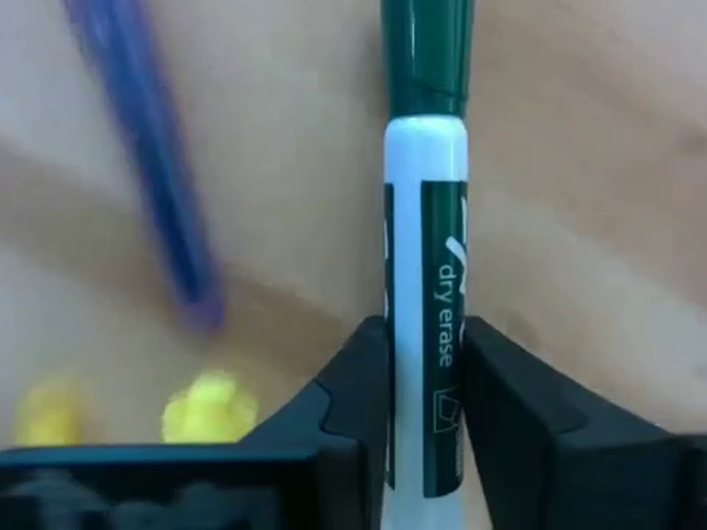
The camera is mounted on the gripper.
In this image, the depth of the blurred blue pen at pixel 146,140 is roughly 0.102 meters.
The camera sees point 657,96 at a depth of 0.105 meters.
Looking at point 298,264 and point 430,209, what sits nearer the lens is point 430,209.
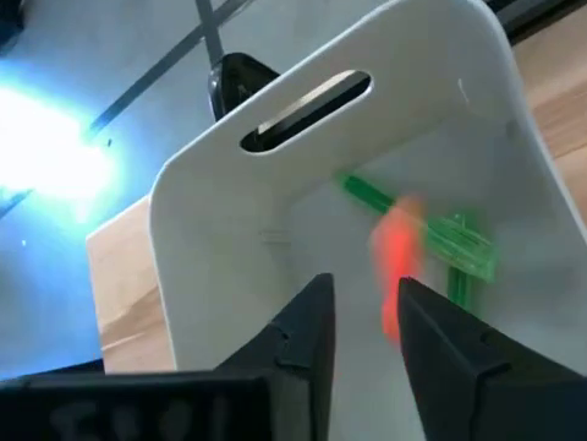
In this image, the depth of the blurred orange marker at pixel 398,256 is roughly 0.176 meters.
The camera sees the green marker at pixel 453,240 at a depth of 0.161 meters.
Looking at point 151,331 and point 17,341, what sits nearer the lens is point 151,331.
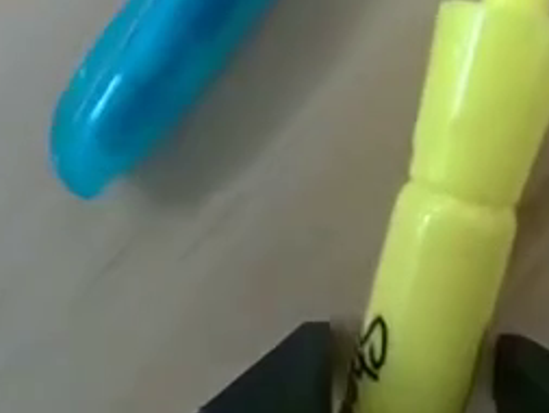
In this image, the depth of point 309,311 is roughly 0.098 meters.
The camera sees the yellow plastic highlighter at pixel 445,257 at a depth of 0.078 meters.
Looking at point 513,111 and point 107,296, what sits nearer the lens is point 513,111.
